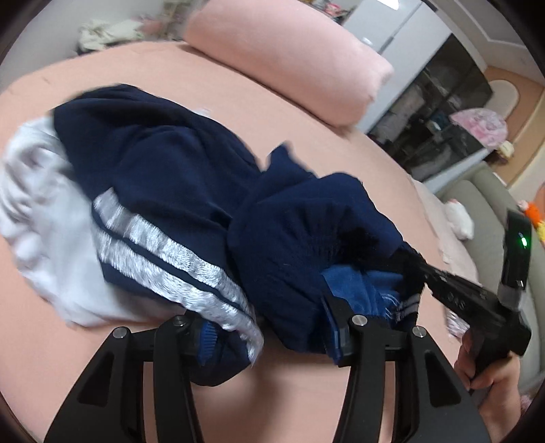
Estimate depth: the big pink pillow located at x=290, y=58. 47.2cm
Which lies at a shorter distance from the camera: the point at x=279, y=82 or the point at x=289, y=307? The point at x=289, y=307
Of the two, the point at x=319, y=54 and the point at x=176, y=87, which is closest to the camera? The point at x=176, y=87
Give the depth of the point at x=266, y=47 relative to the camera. 45.8cm
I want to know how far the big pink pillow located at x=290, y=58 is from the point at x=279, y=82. 8.9cm
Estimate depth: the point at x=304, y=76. 50.5cm
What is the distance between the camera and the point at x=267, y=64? 49.8cm
